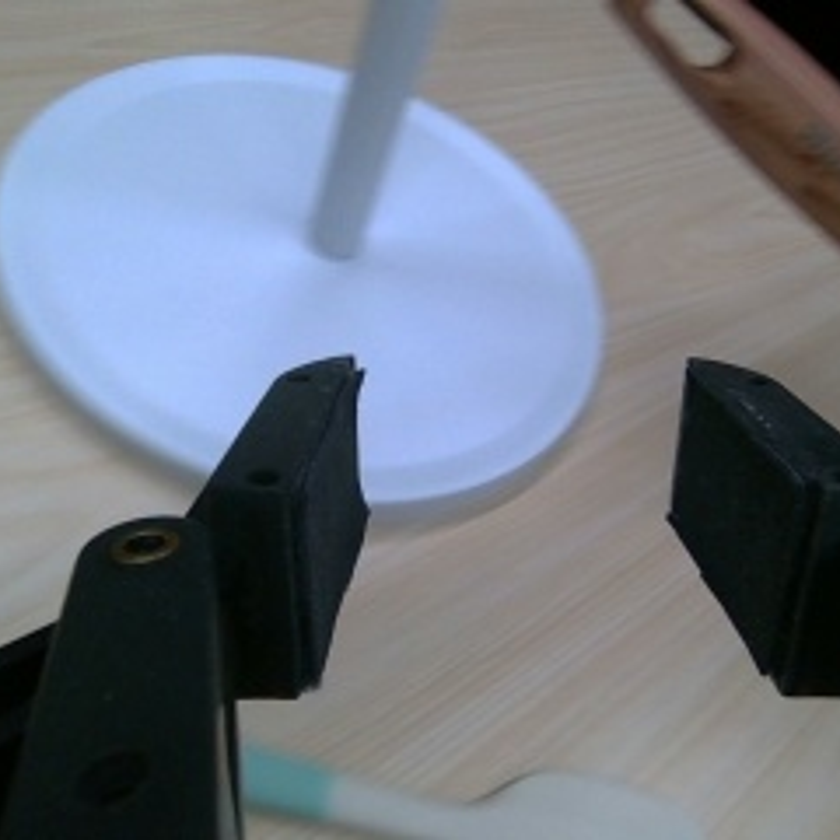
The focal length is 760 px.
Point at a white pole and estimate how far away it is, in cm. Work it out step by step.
Location: (365, 159)
Edges: (340, 116), (397, 133)
Span in the image = √((397 − 340)² + (133 − 116)²) = 59 px
Actual span ≈ 1.7 cm
Distance from the camera = focal length × actual span / span in the image = 760 × 1.7 / 59 = 21.9 cm
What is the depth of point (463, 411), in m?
0.242
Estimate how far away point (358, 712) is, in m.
0.188
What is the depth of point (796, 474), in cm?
7.8
